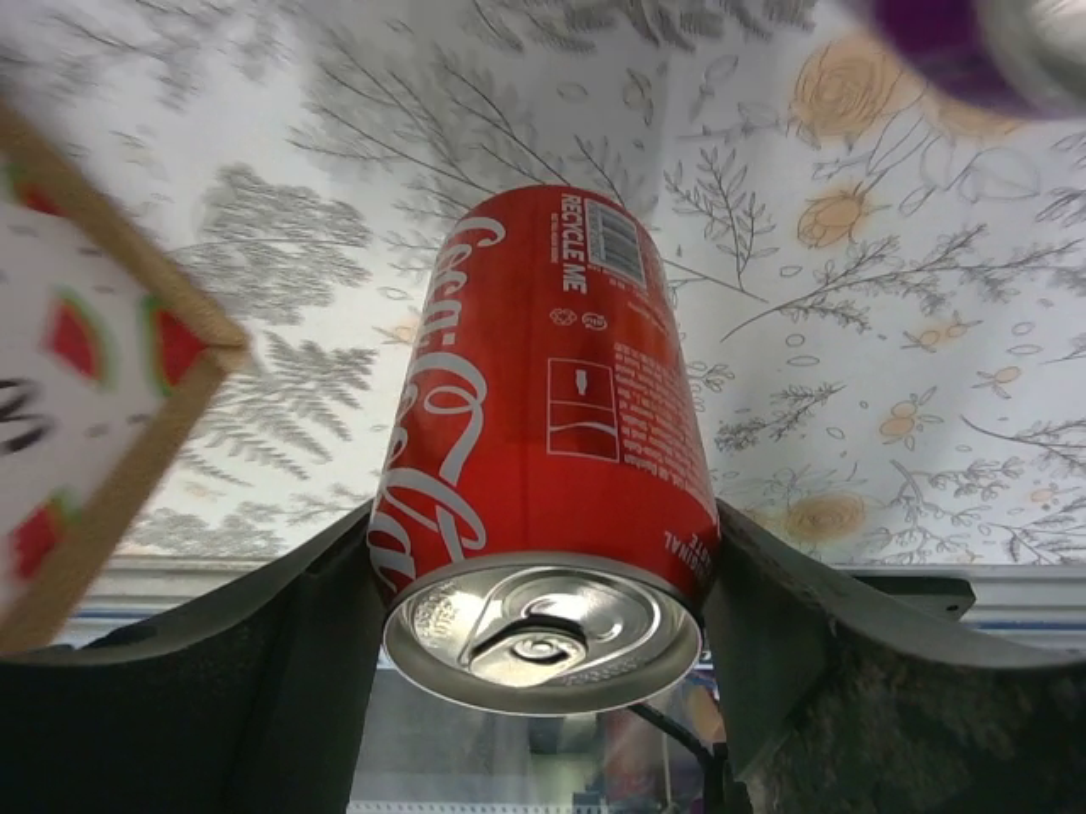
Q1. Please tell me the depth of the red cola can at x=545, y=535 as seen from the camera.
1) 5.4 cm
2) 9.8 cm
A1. 2)

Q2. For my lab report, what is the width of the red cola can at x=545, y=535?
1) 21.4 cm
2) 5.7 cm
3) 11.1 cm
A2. 2)

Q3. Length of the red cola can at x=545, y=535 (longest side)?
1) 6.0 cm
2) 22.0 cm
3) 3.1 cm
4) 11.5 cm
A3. 4)

